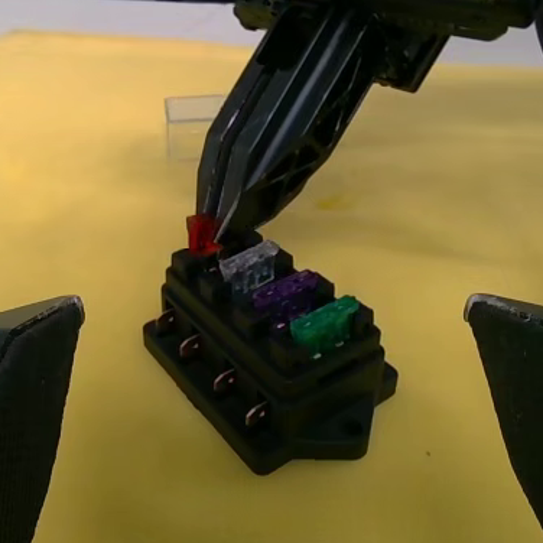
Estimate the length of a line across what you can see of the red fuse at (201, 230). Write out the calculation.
True span ≈ 1.2 cm
Edges: (200, 214), (204, 254)
Apparent span = √((204 - 200)² + (254 - 214)²) = 40 px
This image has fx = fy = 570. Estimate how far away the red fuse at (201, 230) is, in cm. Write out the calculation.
Depth = focal length × true span / apparent span = 570 × 1.2 / 40 = 17.1 cm
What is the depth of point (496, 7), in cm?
13.6
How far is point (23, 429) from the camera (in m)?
0.075
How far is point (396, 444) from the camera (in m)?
0.153
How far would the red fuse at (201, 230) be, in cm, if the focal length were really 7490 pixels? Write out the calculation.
Depth = focal length × true span / apparent span = 7490 × 1.2 / 40 = 224.7 cm
